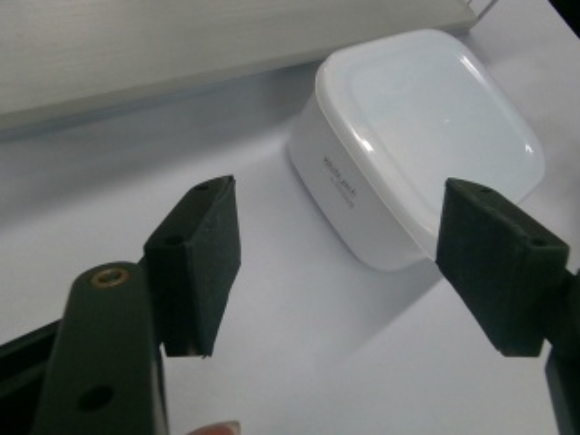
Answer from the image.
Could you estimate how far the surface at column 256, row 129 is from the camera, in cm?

23.5 cm

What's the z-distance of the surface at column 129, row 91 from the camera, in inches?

8.0 in

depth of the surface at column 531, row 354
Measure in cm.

8.2 cm

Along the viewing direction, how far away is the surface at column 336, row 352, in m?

0.196 m

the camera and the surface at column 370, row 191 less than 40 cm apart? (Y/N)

Y

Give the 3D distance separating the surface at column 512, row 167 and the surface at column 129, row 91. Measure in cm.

20.4 cm

